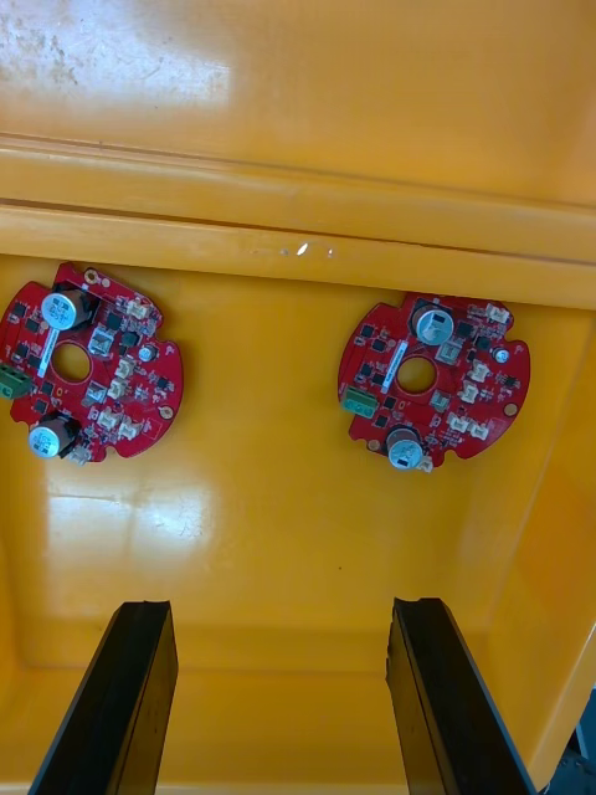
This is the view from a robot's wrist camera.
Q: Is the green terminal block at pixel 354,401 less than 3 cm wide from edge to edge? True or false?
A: true
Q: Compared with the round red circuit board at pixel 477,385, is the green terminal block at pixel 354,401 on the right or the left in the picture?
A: left
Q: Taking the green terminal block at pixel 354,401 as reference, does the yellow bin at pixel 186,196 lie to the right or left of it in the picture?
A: left
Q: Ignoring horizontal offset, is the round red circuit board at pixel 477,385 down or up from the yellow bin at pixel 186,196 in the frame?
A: down
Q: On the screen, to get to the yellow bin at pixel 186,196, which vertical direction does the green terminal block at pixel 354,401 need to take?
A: up
